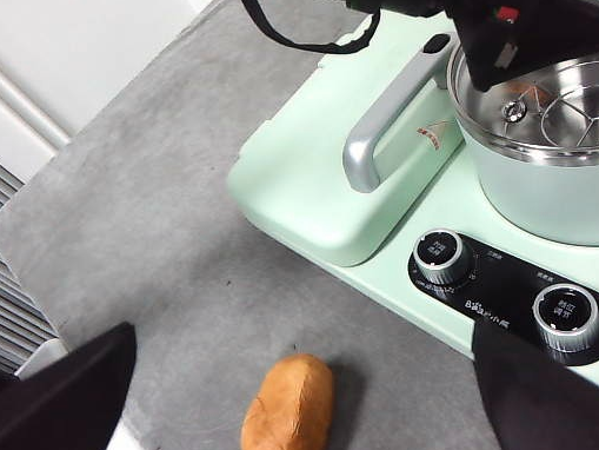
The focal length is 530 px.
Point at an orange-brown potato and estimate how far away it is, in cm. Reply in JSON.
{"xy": [288, 422], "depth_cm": 35.8}
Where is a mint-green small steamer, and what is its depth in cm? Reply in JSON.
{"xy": [577, 189], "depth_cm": 28.9}
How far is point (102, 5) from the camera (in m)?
1.461
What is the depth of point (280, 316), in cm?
47.2
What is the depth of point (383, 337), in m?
0.417
